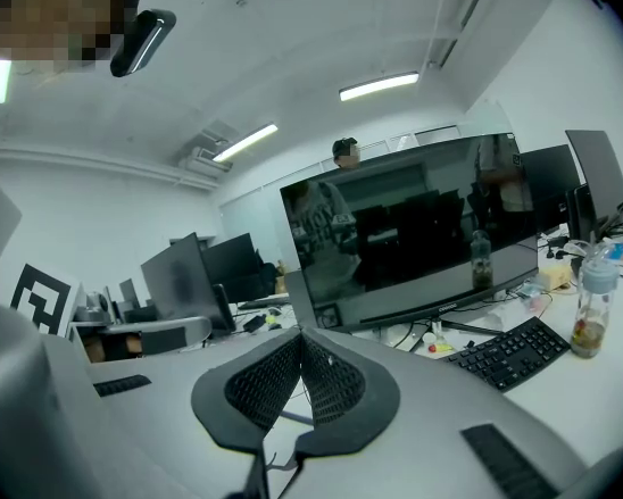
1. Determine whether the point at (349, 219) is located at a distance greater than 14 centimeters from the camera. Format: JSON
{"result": true}
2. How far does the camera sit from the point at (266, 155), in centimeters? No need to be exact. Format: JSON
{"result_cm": 311}
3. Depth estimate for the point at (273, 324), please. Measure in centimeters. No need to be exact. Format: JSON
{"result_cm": 63}
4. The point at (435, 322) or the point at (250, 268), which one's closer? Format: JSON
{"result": "point at (435, 322)"}
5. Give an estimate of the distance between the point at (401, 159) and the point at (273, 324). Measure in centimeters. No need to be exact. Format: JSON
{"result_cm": 66}
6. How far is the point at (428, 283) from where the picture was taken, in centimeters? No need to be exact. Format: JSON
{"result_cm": 33}
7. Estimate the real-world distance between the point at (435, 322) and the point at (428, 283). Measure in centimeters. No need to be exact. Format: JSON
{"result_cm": 12}
